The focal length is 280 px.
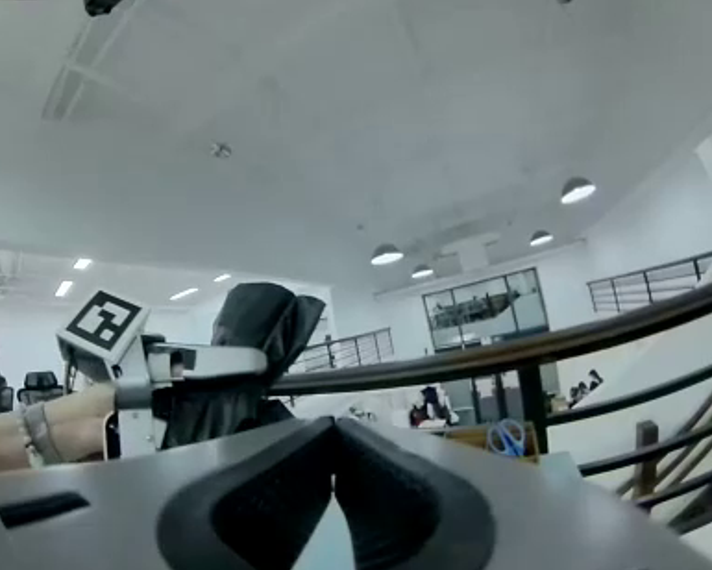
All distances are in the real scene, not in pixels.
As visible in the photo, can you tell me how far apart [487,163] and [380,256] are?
2549 millimetres

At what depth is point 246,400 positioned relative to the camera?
0.246 metres

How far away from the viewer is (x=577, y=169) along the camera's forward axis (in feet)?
15.268

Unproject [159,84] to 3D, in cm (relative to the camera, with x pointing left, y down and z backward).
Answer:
(184.4, -192.0, -192.9)

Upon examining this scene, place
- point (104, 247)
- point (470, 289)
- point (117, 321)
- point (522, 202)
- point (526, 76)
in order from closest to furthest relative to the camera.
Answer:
1. point (117, 321)
2. point (104, 247)
3. point (526, 76)
4. point (522, 202)
5. point (470, 289)

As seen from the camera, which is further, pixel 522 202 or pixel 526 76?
pixel 522 202

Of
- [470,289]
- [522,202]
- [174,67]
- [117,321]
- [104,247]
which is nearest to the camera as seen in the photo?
[117,321]

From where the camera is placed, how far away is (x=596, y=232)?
551.4 cm

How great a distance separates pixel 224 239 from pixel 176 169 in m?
1.078

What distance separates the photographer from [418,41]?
220.6 centimetres

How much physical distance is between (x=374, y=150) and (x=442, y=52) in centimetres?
166.0

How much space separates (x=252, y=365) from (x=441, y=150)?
456.3cm

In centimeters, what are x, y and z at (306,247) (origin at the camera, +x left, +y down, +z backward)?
(88.8, -67.7, -486.8)

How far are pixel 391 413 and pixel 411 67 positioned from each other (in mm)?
7904

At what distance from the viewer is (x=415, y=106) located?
3.084 metres

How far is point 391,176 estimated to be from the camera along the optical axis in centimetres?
445.1

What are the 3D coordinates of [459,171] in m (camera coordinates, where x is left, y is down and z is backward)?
(-1.840, -1.989, -4.564)

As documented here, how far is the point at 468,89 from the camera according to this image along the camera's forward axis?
288.9 cm

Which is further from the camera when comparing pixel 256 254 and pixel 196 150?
pixel 256 254

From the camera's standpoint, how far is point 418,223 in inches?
244.25

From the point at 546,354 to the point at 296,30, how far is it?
290.2 cm

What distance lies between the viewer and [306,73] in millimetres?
2369
